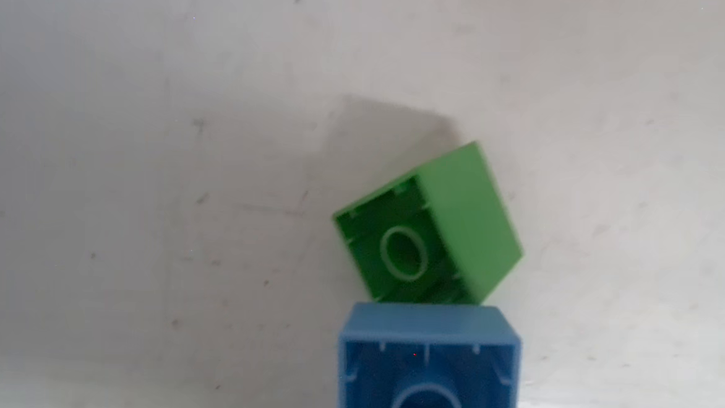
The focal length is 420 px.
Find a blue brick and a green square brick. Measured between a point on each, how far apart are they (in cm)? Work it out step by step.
Blue brick: pixel (427, 361), depth ~ 7.5 cm
Green square brick: pixel (419, 260), depth ~ 10.3 cm
Gap across the image ~ 1.7 cm
Depth gap = 10.3 - 7.5 = 2.8 cm
Distance = sqrt(gap across the image**2 + depth gap**2) = sqrt(1.7**2 + 2.8**2) = 3.3 cm
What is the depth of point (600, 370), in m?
0.13
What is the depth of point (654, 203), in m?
0.13
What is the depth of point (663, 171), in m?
0.13
